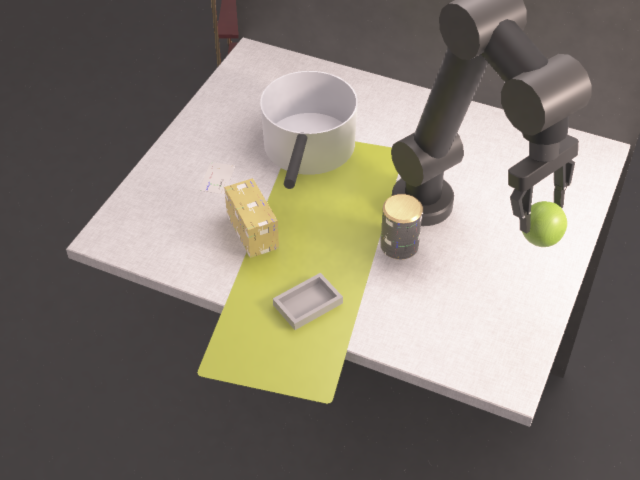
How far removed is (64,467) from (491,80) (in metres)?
1.451

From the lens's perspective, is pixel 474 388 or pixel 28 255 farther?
pixel 28 255

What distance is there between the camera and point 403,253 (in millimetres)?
1896

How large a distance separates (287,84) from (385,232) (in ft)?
1.464

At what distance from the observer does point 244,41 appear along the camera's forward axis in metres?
2.379

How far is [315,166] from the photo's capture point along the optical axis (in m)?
2.055

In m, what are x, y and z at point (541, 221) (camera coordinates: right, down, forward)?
(0.370, -0.031, 1.674)

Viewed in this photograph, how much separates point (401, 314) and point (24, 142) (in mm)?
2032

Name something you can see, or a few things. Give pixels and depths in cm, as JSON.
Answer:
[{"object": "tray", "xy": [307, 301], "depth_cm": 184.1}, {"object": "pot", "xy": [308, 113], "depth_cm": 219.6}]

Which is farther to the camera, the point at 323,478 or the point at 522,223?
the point at 323,478

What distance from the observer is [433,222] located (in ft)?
6.439

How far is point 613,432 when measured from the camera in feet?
8.694

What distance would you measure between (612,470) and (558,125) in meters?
1.334

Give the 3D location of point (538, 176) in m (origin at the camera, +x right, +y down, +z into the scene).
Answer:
(0.351, -0.102, 1.608)

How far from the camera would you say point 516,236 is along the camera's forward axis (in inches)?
76.90

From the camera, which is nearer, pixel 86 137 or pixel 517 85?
pixel 517 85

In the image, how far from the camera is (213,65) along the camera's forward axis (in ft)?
12.165

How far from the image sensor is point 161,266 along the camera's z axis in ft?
6.245
